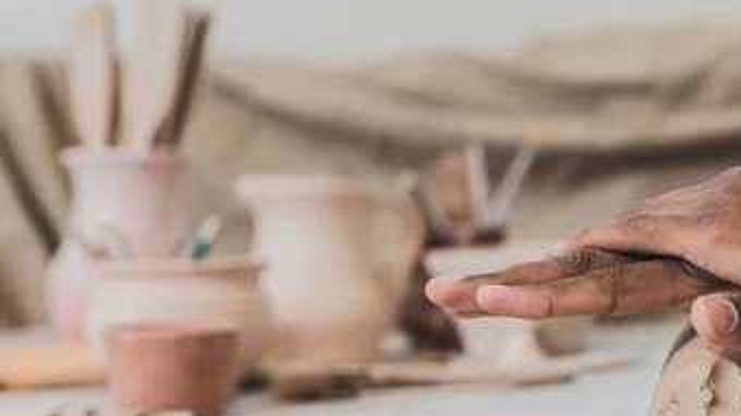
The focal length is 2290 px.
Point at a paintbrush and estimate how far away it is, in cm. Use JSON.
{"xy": [515, 175], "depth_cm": 167.4}
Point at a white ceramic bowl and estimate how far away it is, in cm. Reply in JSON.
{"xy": [506, 329], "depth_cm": 160.3}
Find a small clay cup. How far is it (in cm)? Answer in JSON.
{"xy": [173, 366], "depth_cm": 134.4}
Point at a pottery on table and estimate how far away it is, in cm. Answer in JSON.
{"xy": [112, 218], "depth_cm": 154.7}
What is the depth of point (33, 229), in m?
1.970
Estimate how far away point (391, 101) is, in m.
2.030
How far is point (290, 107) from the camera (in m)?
2.015
